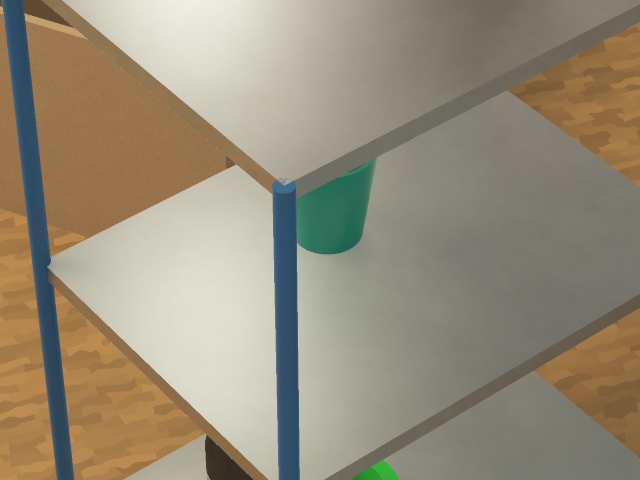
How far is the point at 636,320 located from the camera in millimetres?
1963

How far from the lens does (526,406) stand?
6.136 ft

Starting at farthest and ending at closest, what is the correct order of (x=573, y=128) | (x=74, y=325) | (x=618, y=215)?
(x=573, y=128) → (x=74, y=325) → (x=618, y=215)

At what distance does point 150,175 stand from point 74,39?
0.447 feet

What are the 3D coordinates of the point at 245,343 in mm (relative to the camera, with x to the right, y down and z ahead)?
(-49, 69, 1559)

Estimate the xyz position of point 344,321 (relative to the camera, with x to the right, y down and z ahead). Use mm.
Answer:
(16, 55, 1574)

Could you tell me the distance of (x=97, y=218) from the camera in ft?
6.633

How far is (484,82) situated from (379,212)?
1.040ft

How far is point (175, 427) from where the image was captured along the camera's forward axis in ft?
6.146

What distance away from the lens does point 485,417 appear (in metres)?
1.861

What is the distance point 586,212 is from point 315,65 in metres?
0.358

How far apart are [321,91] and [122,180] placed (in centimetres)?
65.3

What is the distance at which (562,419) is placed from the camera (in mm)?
1859

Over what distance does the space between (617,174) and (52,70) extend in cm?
50.6

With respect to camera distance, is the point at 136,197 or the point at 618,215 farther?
the point at 136,197

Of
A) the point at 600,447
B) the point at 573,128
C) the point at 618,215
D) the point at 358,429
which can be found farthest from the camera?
the point at 573,128

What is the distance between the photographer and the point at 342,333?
1.566m

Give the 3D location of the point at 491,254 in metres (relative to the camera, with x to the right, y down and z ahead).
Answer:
(0.118, 0.010, 1.623)

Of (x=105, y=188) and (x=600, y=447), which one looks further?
(x=105, y=188)

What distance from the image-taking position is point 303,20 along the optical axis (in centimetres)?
139.7

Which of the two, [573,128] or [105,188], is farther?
[573,128]

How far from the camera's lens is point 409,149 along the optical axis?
1708mm

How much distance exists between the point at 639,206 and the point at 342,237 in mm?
217
